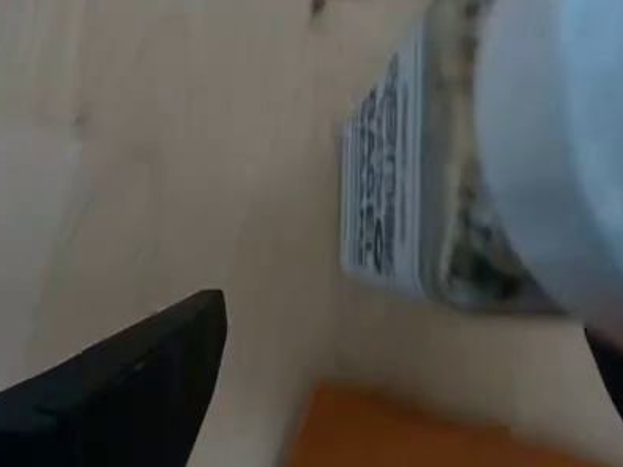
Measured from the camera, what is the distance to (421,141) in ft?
0.234

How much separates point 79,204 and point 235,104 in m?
0.047

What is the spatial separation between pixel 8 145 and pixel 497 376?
5.62 inches

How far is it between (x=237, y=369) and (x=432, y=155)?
0.090 meters

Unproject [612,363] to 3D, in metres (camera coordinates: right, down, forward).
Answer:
(0.058, 0.025, 0.092)

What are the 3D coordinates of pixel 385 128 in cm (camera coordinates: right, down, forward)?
(1.4, -1.9, 9.1)

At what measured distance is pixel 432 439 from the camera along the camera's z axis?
0.449 feet

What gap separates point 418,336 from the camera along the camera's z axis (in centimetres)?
14.1

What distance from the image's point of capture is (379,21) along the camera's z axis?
141 millimetres

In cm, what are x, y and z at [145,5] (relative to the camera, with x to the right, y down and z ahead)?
(-4.2, -5.9, 13.6)

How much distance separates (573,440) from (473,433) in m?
0.033

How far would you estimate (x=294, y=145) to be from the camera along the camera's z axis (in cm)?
13.9

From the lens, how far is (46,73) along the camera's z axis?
0.438 ft

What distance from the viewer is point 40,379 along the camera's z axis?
0.233 ft

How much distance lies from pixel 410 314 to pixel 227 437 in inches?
2.29

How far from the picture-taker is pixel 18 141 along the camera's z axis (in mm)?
133

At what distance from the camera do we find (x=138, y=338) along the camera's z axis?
8.4 cm

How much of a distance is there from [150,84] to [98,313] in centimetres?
6.0
